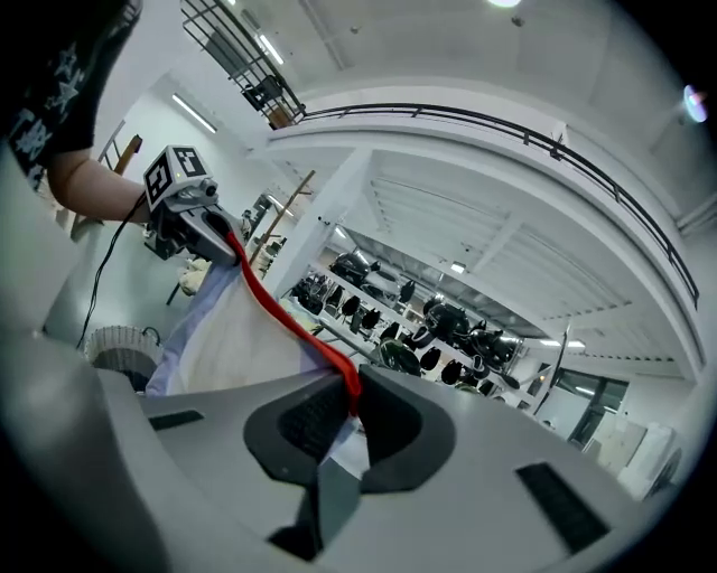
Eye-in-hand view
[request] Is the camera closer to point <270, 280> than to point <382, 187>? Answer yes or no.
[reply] yes
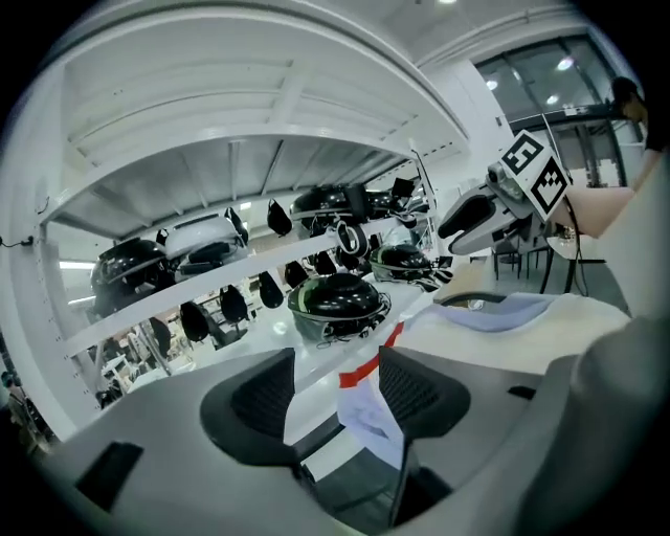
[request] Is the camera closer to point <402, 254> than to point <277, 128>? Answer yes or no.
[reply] no
